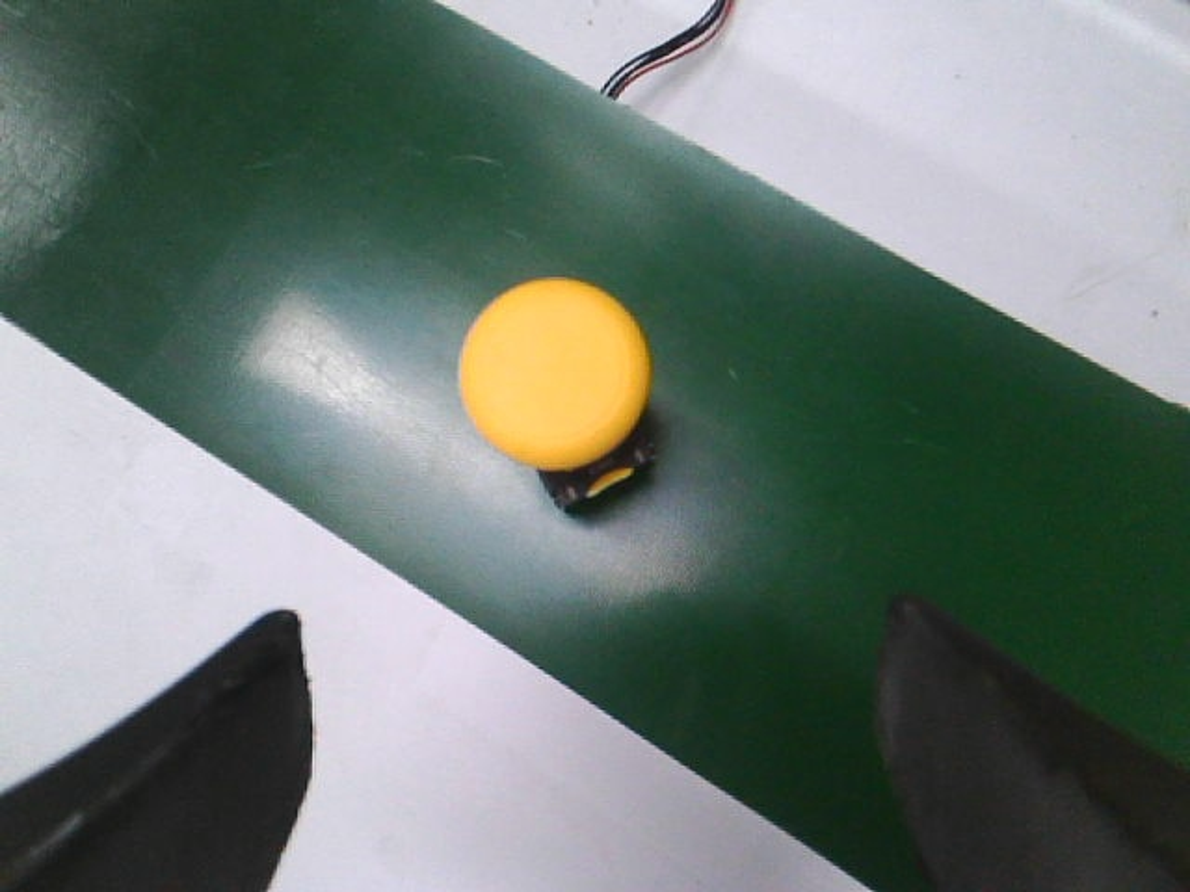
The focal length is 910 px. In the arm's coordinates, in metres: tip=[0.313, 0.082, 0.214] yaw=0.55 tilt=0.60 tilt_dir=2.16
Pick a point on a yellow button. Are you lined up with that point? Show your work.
Yellow button: pixel (555, 370)
Going straight down, the gripper lands at: (623, 663)
Offset right in the picture ≈ -0.010 m
Offset up in the picture ≈ 0.056 m
Picture right, in the arm's axes = (cos(yaw), sin(yaw)) = (cos(0.55), sin(0.55)) = (0.853, 0.523)
Picture up, in the arm's axes = (-sin(yaw), cos(yaw)) = (-0.523, 0.853)
Move = offset right * picture right + offset up * picture up = -0.010 * (0.853, 0.523) + 0.056 * (-0.523, 0.853) = (-0.038, 0.043) m
Target = tip + move = (0.313, 0.082) + (-0.038, 0.043) = (0.275, 0.125) m
Length of the move = sqrt((-0.038)^2 + 0.043^2) = 0.057 m
Lined up (within 0.02 m)? 0.057 >= 0.02, so no
